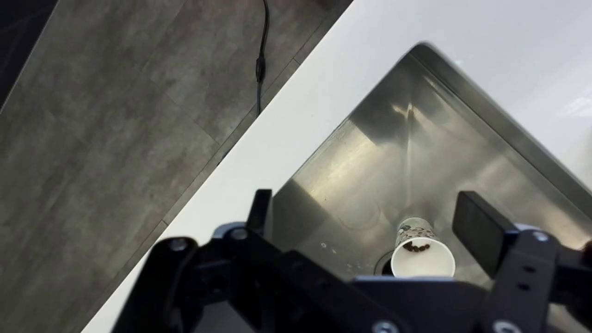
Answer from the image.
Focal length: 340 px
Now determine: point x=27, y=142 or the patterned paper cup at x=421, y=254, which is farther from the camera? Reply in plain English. Of point x=27, y=142 and the patterned paper cup at x=421, y=254, the one sitting further away is point x=27, y=142.
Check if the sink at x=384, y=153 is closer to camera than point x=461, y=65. no
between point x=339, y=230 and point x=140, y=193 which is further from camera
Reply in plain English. In terms of distance to the camera, between point x=339, y=230 and point x=140, y=193 the larger belongs to point x=140, y=193.
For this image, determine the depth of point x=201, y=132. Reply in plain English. From the viewpoint of this photo, point x=201, y=132 is 5.2 feet away.
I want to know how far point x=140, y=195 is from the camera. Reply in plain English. Looking through the camera, point x=140, y=195 is about 5.7 feet away.
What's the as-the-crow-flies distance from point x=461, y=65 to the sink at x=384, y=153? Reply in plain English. Straight-line distance, point x=461, y=65 to the sink at x=384, y=153: 0.8 feet.
